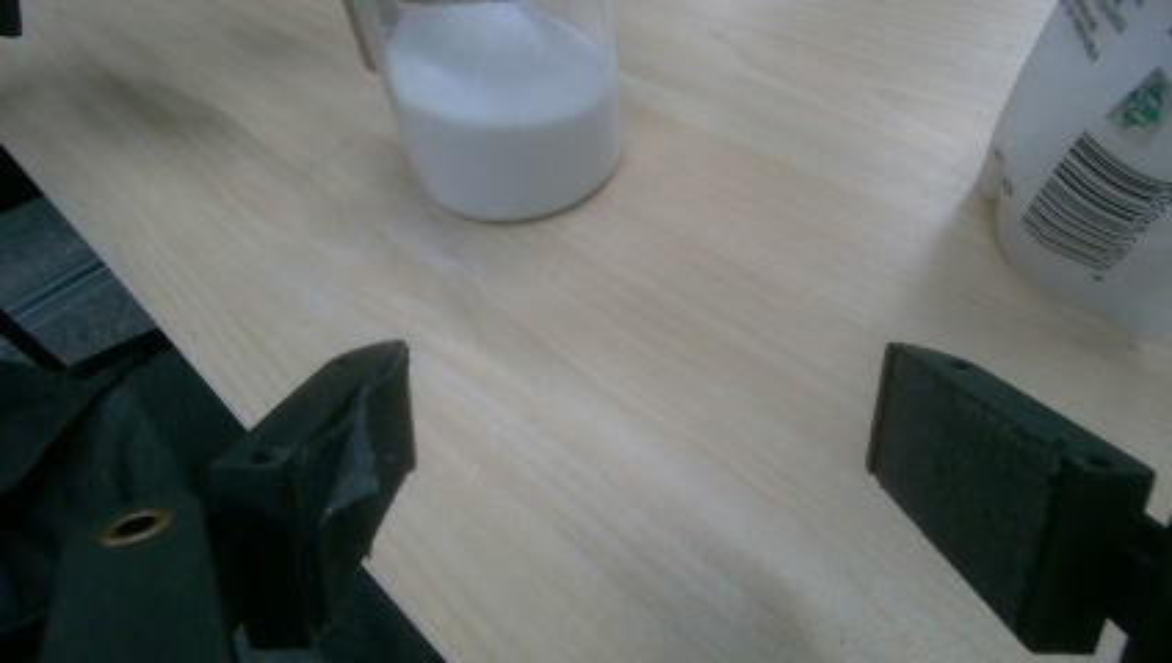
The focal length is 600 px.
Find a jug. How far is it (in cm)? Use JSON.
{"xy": [501, 103], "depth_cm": 17.6}
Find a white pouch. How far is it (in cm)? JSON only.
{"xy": [1093, 153], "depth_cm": 14.3}
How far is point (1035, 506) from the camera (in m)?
0.07
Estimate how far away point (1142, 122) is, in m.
0.13
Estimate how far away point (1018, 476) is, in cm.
6.9
